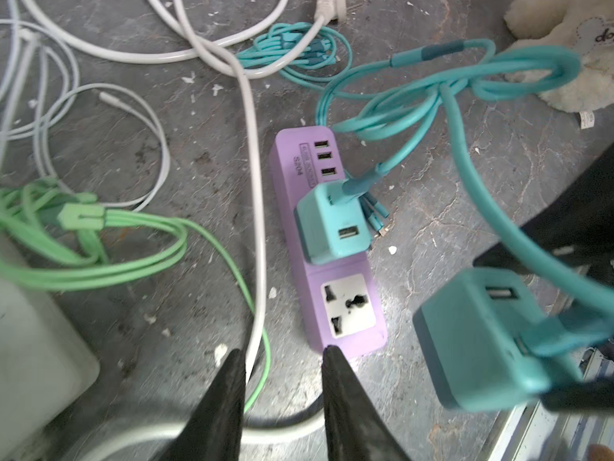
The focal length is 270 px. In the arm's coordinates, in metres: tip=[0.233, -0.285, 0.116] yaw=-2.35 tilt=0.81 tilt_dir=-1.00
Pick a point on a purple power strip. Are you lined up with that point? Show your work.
Purple power strip: pixel (334, 283)
Going straight down, the gripper lands at: (252, 339)
Error right in the image ~ 0.053 m
Error up in the image ~ 0.034 m
Image right, in the arm's axes = (cos(yaw), sin(yaw)) = (cos(-2.35), sin(-2.35)) = (-0.703, -0.711)
Image up, in the arm's axes = (-sin(yaw), cos(yaw)) = (0.711, -0.703)
Move = error right * image right + error up * image up = 0.053 * (-0.703, -0.711) + 0.034 * (0.711, -0.703) = (-0.013, -0.062) m
New position = tip + move = (0.233, -0.285) + (-0.013, -0.062) = (0.220, -0.347) m
Distance to move = sqrt((-0.013)**2 + (-0.062)**2) = 0.063 m
Lined up (within 0.02 m)? 0.063 >= 0.02, so no
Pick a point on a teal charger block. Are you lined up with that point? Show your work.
Teal charger block: pixel (469, 322)
Going straight down, the gripper lands at: (252, 339)
Error right in the image ~ 0.067 m
Error up in the image ~ 0.013 m
Image right, in the arm's axes = (cos(yaw), sin(yaw)) = (cos(-2.35), sin(-2.35)) = (-0.703, -0.711)
Image up, in the arm's axes = (-sin(yaw), cos(yaw)) = (0.711, -0.703)
Move = error right * image right + error up * image up = 0.067 * (-0.703, -0.711) + 0.013 * (0.711, -0.703) = (-0.038, -0.057) m
New position = tip + move = (0.233, -0.285) + (-0.038, -0.057) = (0.195, -0.342) m
Distance to move = sqrt((-0.038)**2 + (-0.057)**2) = 0.069 m
Lined up (within 0.02 m)? 0.069 >= 0.02, so no
